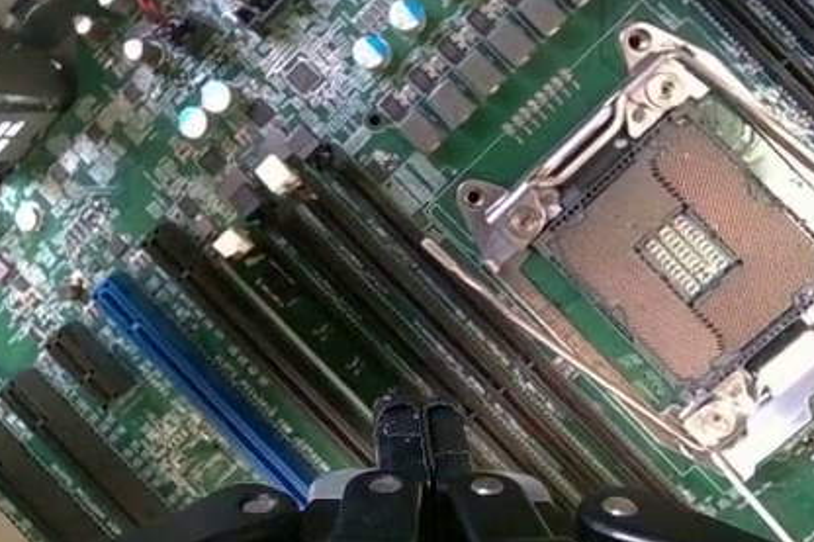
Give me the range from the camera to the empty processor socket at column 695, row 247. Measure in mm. about 194 mm
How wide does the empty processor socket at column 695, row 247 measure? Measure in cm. about 5.8 cm
